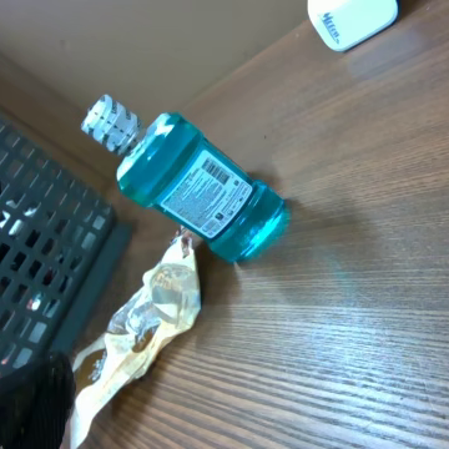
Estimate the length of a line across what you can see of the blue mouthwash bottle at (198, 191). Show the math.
Physical span ≈ 17.7 cm
Endpoints: (91, 107), (267, 245)
Span in the image = √((267 - 91)² + (245 - 107)²) = 224 px
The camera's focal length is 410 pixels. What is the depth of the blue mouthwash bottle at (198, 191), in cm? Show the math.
Distance = focal length × physical span / span in the image = 410 × 17.7 / 224 = 32.4 cm
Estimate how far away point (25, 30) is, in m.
0.822
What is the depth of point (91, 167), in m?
1.030
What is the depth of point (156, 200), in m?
0.321
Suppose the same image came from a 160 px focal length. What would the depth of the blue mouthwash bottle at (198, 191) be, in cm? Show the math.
Distance = focal length × physical span / span in the image = 160 × 17.7 / 224 = 12.6 cm
